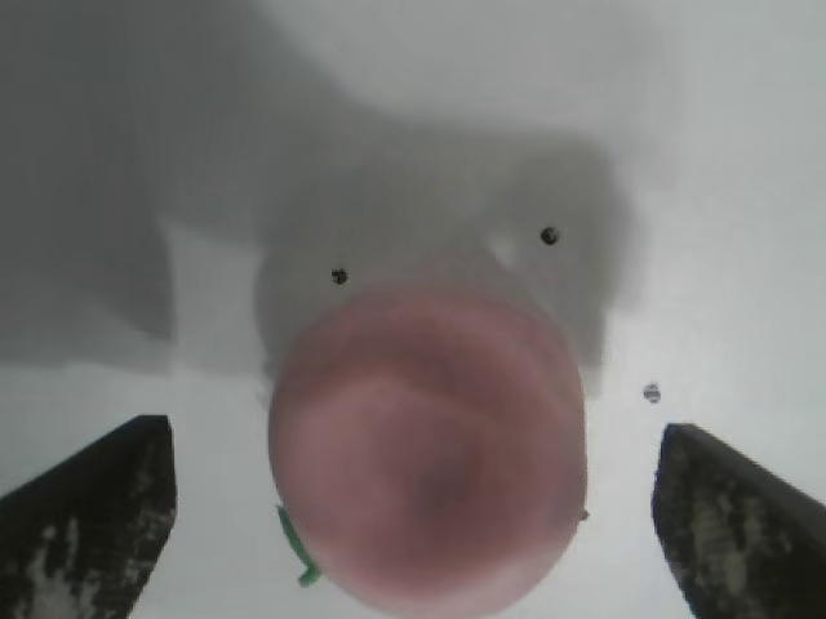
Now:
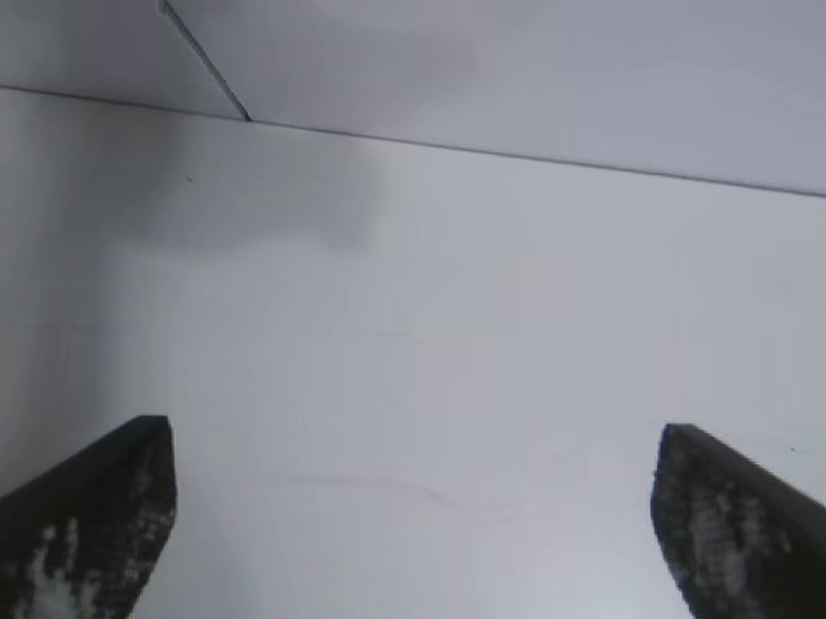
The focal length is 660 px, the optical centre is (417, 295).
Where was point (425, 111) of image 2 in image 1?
out of view
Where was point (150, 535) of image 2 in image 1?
on the gripper
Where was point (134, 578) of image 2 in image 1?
on the gripper
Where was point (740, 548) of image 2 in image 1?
on the gripper
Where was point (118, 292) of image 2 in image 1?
out of view
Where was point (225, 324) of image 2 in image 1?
out of view
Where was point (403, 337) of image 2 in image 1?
out of view
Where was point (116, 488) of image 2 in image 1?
on the gripper
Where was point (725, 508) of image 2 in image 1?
on the gripper
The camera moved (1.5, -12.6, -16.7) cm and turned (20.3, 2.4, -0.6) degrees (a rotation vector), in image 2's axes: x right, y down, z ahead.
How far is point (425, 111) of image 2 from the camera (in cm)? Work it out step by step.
In image 1: out of view, so can't triangulate
Depth ≈ 30.7 cm
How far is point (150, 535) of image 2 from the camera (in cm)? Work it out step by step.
In image 1: it moves with the camera, so can't triangulate
Depth ≈ 11.1 cm
